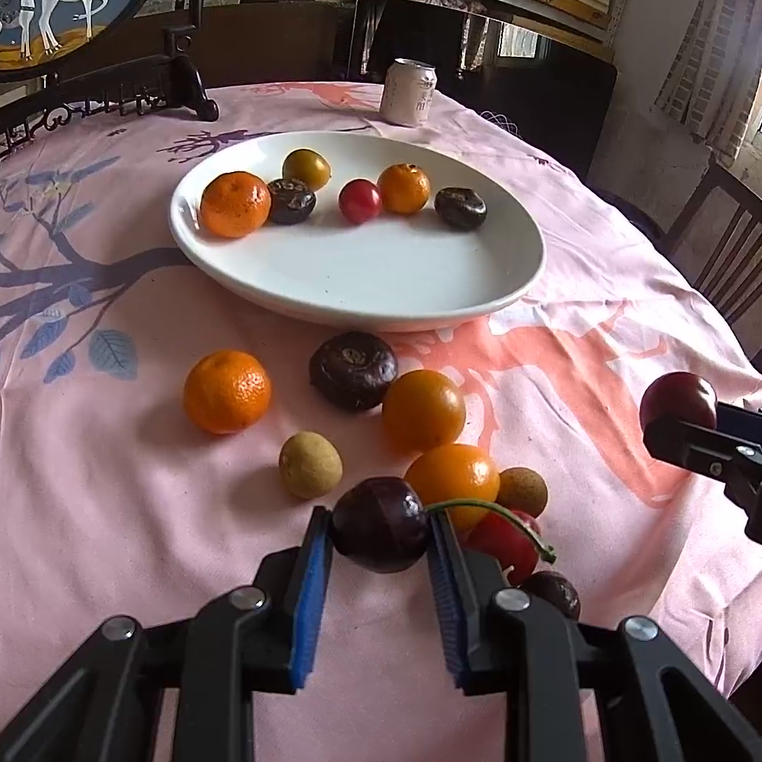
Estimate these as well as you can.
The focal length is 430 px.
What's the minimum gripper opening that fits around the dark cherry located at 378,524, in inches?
I'd put it at 1.0 inches.

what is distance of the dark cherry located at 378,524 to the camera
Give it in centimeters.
Looks like 11.0 centimeters.

